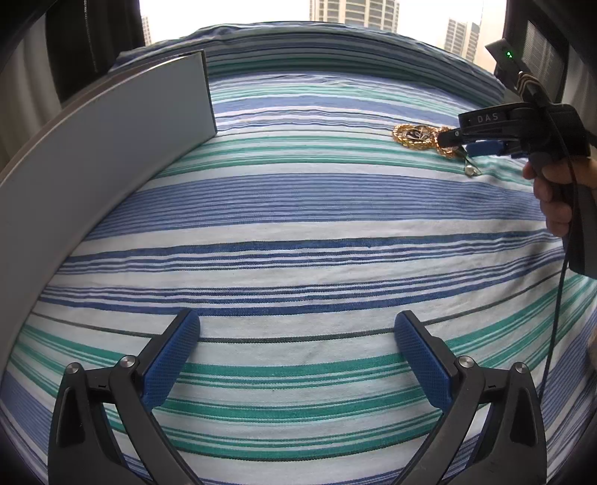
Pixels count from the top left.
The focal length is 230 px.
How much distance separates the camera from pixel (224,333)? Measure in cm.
~10.3 centimeters
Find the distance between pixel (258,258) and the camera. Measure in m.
~0.128 meters
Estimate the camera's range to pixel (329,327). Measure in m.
~0.106 meters
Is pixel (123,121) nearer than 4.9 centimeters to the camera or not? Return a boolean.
false
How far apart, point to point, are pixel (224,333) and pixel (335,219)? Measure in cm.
~9.5 centimeters
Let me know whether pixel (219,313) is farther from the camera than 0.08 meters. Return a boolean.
true
